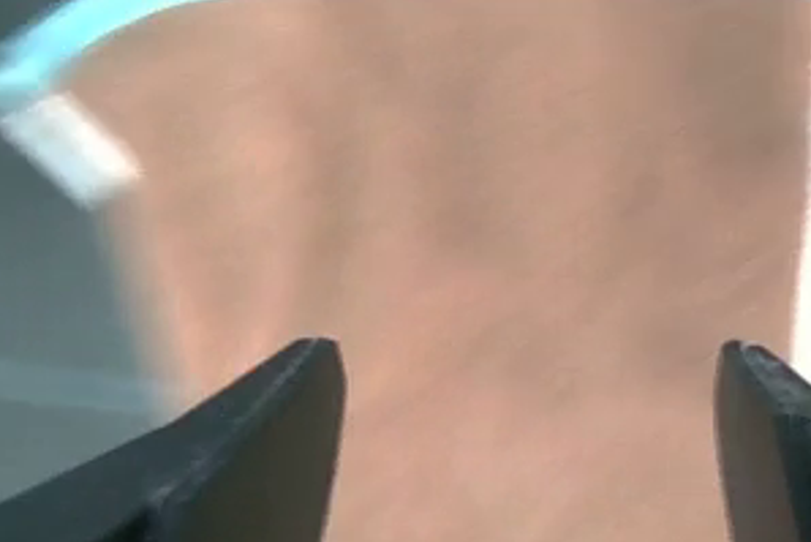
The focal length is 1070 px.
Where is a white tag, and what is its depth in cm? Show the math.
Position in the image: (53, 132)
Edge pixels: (28, 107), (115, 190)
Apparent span = √((115 - 28)² + (190 - 107)²) = 120 px
True span ≈ 3.6 cm
Depth = focal length × true span / apparent span = 1070 × 3.6 / 120 = 32.1 cm
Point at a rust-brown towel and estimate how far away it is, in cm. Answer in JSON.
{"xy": [534, 162], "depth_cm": 27.8}
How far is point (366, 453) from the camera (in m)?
0.313
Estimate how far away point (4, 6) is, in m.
0.325
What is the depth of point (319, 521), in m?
0.135
